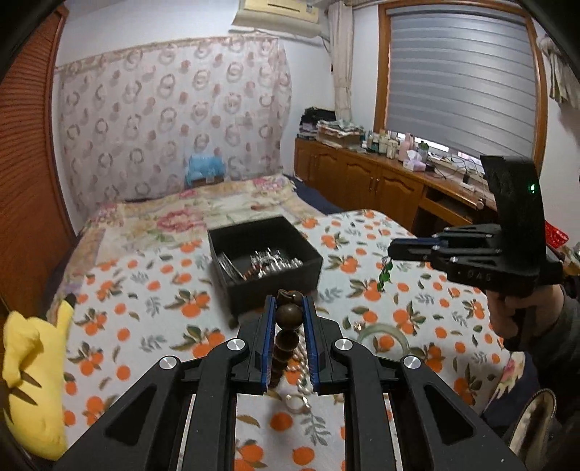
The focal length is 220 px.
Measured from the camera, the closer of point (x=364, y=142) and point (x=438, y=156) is point (x=438, y=156).
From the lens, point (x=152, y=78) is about 1.2m away.
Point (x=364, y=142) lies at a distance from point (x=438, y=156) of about 0.7m.
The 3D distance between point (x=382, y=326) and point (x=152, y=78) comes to 2.2m.
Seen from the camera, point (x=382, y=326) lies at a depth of 0.3m.
